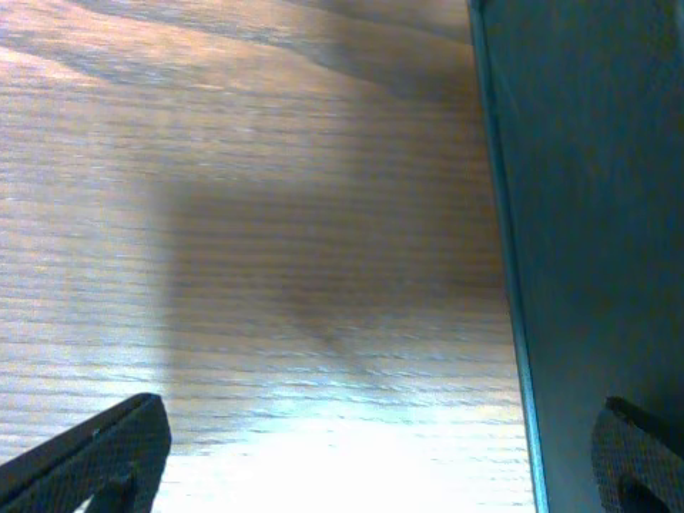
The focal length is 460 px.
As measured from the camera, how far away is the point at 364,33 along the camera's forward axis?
0.471 ft

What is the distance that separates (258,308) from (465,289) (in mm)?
63

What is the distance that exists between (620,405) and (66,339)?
0.464ft

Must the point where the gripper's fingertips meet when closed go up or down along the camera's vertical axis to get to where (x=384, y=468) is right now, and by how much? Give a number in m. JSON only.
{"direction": "down", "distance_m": 0.031}

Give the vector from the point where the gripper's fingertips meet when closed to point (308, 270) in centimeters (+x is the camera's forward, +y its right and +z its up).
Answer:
(4.6, -1.6, 3.0)

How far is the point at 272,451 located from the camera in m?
0.14

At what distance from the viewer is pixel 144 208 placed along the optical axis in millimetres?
139

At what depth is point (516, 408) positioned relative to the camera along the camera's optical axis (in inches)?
5.60

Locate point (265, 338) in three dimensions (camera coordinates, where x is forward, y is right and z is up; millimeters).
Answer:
(139, -22, -24)

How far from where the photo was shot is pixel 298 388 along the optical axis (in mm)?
139

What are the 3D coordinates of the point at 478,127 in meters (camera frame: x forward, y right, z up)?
(0.144, 0.043, 0.041)

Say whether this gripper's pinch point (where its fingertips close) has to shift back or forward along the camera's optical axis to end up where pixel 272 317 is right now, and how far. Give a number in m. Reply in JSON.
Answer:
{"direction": "forward", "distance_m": 0.045}

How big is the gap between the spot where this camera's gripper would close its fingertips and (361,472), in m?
0.06

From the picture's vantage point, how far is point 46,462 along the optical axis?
69 mm

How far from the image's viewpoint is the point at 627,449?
78 millimetres

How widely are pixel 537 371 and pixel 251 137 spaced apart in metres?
0.11

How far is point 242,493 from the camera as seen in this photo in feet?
0.45

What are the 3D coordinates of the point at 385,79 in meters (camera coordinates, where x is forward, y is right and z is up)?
(0.143, 0.014, 0.055)

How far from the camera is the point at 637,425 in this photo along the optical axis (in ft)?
0.25

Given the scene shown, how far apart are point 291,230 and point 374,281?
0.03 m

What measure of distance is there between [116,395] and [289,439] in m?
0.05

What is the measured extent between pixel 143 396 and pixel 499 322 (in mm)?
102
